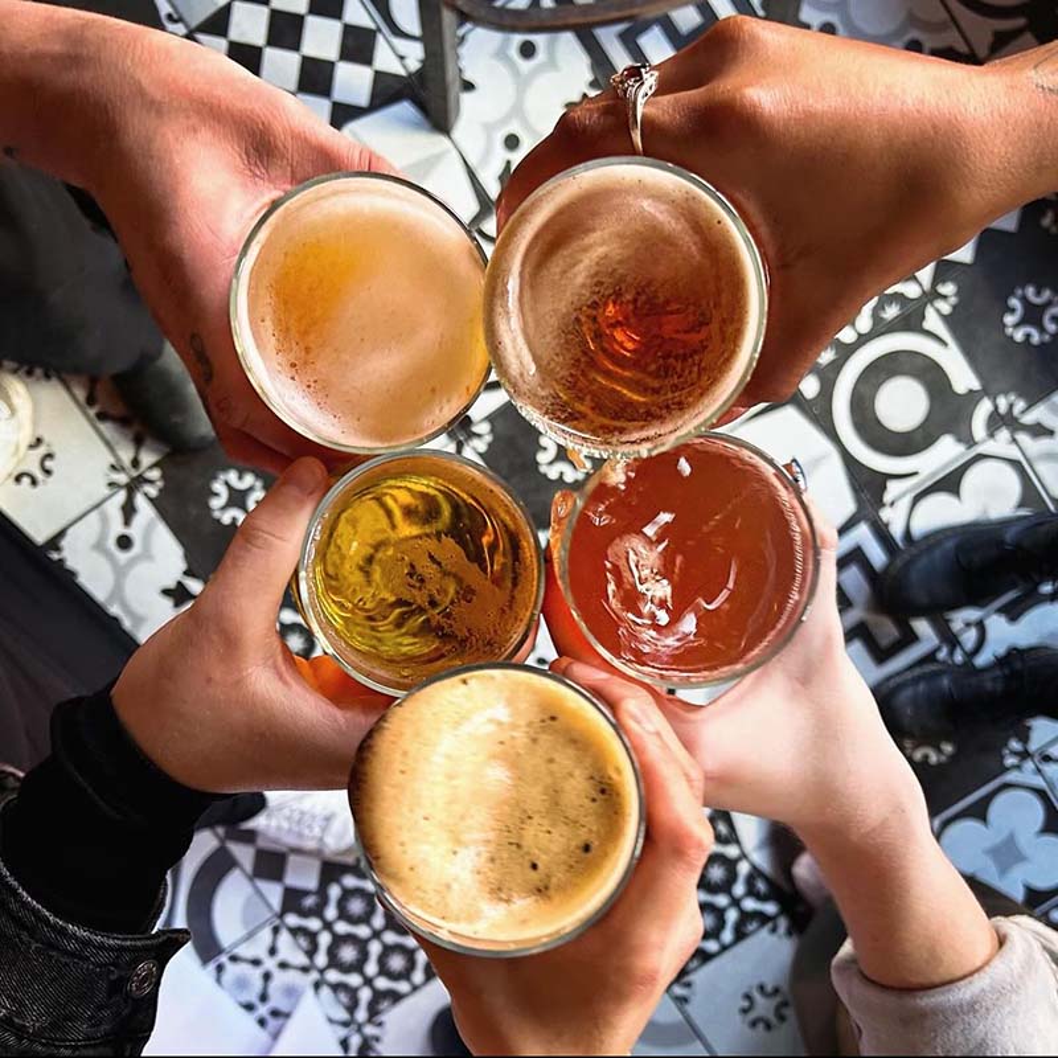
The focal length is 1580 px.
Estimate how far the spot at pixel <534, 355> lies from the glass rim at pixel <757, 329> in the physical scene.
6.6cm
I'm wondering how far the spot at pixel <880, 160> is from the spot at pixel <706, 459>.
10.4cm
What's the depth to the glass rim at pixel <757, 329>?
44.7cm
what is distance of the spot at pixel <706, 459> to the camera
49.4cm
Please report the distance between the lens and the spot at pixel <534, 355>.
46.7cm
If I'm looking through this camera, how far away is the spot at pixel <90, 843>?
50.3cm
So how far away from us is the spot at pixel <880, 160> in this picture?
47.5cm
